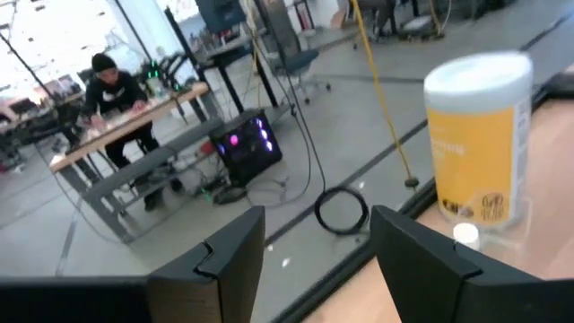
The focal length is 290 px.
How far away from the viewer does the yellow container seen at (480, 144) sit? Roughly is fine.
I'd estimate 0.3 meters.
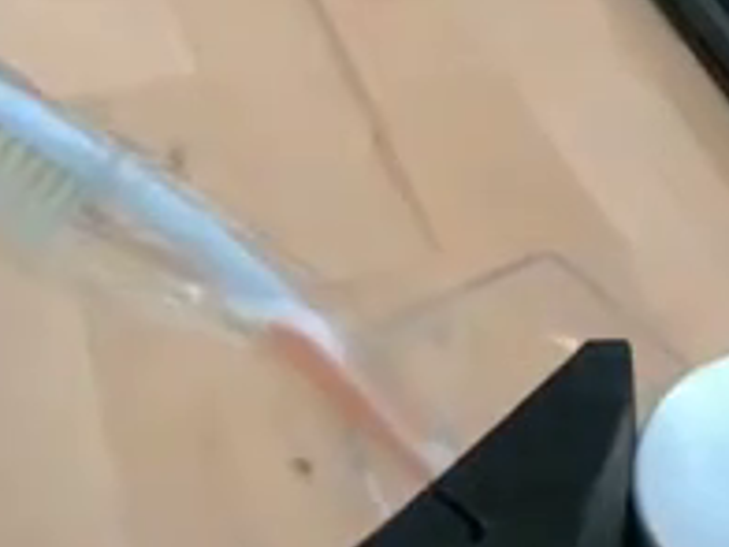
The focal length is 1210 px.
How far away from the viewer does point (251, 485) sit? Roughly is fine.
I'd estimate 0.3 meters.
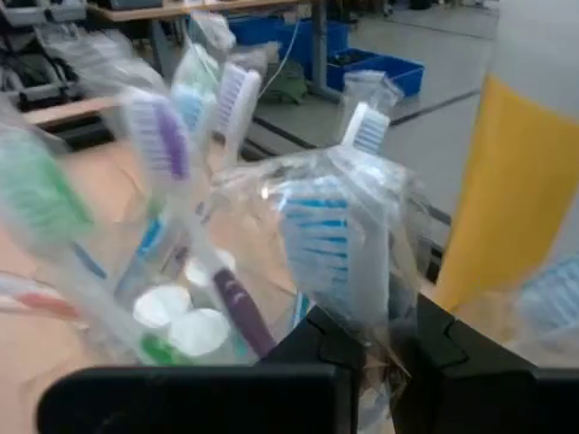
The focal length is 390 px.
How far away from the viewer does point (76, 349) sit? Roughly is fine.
I'd estimate 0.3 meters.
